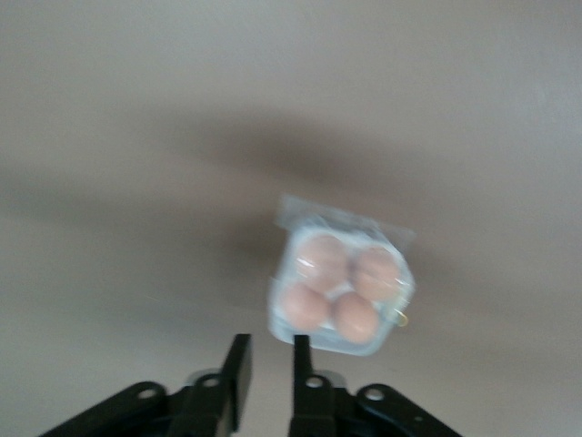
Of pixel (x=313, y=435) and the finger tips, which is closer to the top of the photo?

the finger tips

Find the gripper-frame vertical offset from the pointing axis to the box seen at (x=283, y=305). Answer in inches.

down 0.9 inches

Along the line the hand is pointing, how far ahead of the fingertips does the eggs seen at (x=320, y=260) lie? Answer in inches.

4.7 inches

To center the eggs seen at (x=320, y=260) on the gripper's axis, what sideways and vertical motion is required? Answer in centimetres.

right 3.1 centimetres, then up 2.2 centimetres

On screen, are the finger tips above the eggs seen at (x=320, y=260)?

no

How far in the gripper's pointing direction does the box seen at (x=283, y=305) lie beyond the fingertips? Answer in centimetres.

14.0 centimetres

